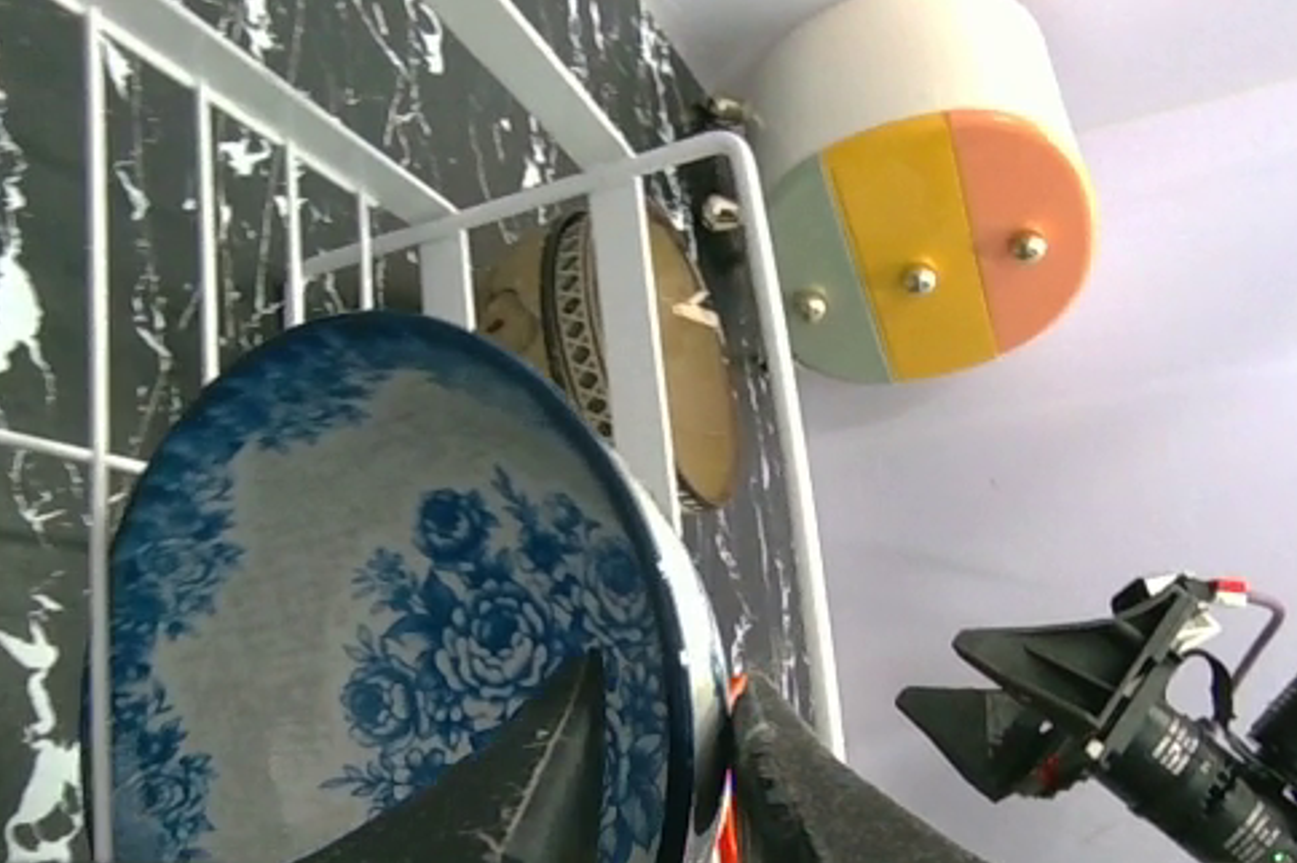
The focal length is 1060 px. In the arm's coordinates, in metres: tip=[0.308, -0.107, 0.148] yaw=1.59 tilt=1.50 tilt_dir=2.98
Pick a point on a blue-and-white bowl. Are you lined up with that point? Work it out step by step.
Blue-and-white bowl: pixel (373, 604)
Spot straight below the gripper: (199, 755)
Offset right in the picture ≈ -0.002 m
Offset up in the picture ≈ 0.022 m
Picture right, in the arm's axes = (cos(yaw), sin(yaw)) = (cos(1.59), sin(1.59)) = (-0.019, 1.000)
Picture up, in the arm's axes = (-sin(yaw), cos(yaw)) = (-1.000, -0.019)
Move = offset right × picture right + offset up × picture up = -0.002 × (-0.019, 1.000) + 0.022 × (-1.000, -0.019) = (-0.022, -0.002) m
New position = tip + move = (0.308, -0.107) + (-0.022, -0.002) = (0.286, -0.109) m
Length of the move = √((-0.022)² + (-0.002)²) = 0.022 m
Lined up (within 0.02 m)? 0.022 ≥ 0.02, so no
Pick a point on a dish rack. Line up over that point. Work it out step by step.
Dish rack: pixel (333, 242)
Spot straight below the gripper: (199, 755)
Offset right in the picture ≈ 0.052 m
Offset up in the picture ≈ 0.187 m
Picture right, in the arm's axes = (cos(yaw), sin(yaw)) = (cos(1.59), sin(1.59)) = (-0.019, 1.000)
Picture up, in the arm's axes = (-sin(yaw), cos(yaw)) = (-1.000, -0.019)
Move = offset right × picture right + offset up × picture up = 0.052 × (-0.019, 1.000) + 0.187 × (-1.000, -0.019) = (-0.188, 0.048) m
New position = tip + move = (0.308, -0.107) + (-0.188, 0.048) = (0.120, -0.059) m
Length of the move = √((-0.188)² + 0.048²) = 0.194 m
Lined up before moving (within 0.02 m)? 0.194 ≥ 0.02, so no
